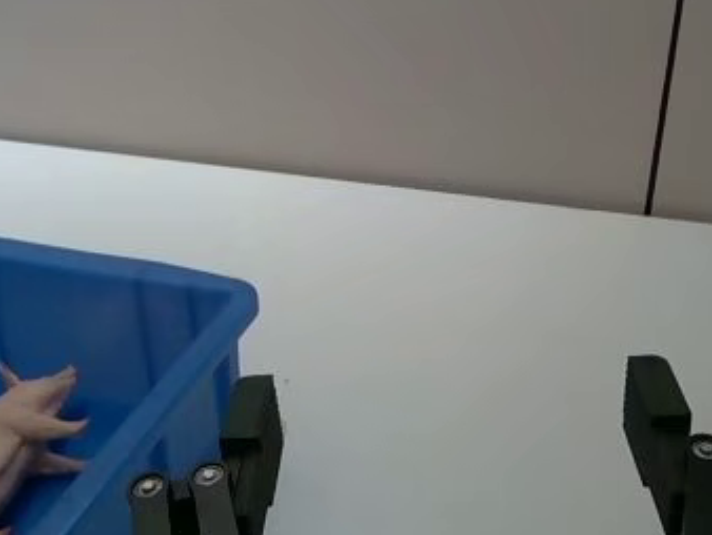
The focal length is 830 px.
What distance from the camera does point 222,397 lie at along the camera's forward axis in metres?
0.330

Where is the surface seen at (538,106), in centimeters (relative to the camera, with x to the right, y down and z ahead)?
(11.6, -10.3, 51.5)

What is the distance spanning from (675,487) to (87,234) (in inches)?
17.26

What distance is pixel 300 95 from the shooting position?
56.1 centimetres

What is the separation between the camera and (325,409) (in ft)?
1.266

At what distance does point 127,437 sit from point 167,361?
9.2 cm

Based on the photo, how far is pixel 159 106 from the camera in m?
0.596

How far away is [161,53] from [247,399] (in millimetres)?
455

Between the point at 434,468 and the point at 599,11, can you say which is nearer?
the point at 434,468

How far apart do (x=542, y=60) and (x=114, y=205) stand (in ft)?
0.949

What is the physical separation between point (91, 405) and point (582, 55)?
0.334 meters

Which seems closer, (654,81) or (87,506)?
(87,506)

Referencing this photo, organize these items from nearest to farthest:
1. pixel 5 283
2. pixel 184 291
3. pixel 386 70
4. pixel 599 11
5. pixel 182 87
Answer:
pixel 184 291
pixel 5 283
pixel 599 11
pixel 386 70
pixel 182 87

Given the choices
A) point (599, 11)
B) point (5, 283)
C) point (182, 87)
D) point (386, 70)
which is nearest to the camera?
point (5, 283)

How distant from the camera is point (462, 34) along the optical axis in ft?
1.660

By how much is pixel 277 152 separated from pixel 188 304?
0.267 m

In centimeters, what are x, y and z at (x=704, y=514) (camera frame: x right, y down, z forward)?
(5.7, 4.0, 13.5)

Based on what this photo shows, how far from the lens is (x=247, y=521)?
149 millimetres

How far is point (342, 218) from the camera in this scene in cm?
53.1

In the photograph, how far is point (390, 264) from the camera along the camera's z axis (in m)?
0.485

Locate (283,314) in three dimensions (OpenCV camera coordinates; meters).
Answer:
(-0.037, 0.024, 0.447)

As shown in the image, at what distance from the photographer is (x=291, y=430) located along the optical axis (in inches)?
14.81

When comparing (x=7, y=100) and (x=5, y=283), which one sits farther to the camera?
(x=7, y=100)
